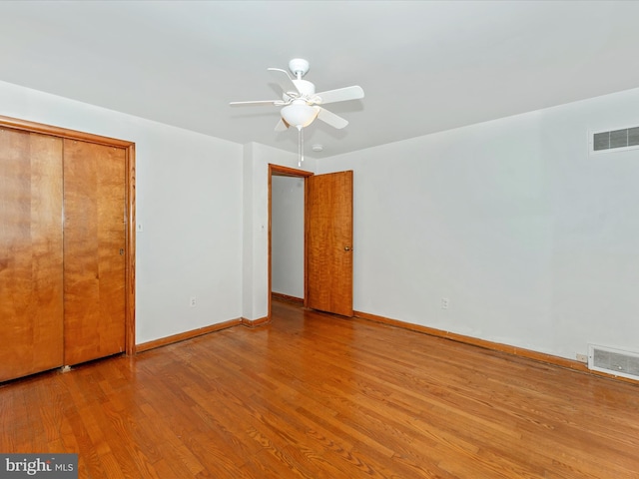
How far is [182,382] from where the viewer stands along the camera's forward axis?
8.05ft

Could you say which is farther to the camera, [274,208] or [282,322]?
[274,208]

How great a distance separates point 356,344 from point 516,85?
2.79 m

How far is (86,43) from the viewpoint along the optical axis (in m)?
1.83

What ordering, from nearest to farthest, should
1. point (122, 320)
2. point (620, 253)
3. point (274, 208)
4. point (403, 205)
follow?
point (620, 253) < point (122, 320) < point (403, 205) < point (274, 208)

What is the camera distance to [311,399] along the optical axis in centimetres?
221

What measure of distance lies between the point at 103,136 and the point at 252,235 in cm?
182

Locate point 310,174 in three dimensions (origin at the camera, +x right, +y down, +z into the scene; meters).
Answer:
(-0.15, -1.01, 4.63)

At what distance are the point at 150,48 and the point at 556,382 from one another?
388 centimetres

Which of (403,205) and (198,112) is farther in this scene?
(403,205)

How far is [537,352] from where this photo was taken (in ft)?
9.46

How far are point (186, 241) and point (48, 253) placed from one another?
118 cm

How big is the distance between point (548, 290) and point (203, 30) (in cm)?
348

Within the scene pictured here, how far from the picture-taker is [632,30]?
5.59ft

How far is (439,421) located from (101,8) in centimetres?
309

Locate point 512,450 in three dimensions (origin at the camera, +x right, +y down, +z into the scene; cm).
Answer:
(111, 121, 171)

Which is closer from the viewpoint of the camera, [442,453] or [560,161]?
[442,453]

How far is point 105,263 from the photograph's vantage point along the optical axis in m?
2.88

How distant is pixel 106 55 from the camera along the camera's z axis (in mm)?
1949

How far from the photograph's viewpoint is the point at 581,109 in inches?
104

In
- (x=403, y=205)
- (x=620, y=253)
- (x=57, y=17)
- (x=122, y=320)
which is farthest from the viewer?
(x=403, y=205)

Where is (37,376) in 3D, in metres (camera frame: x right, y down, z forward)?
(-2.40, 1.17, 2.55)

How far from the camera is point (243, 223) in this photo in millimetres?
3994
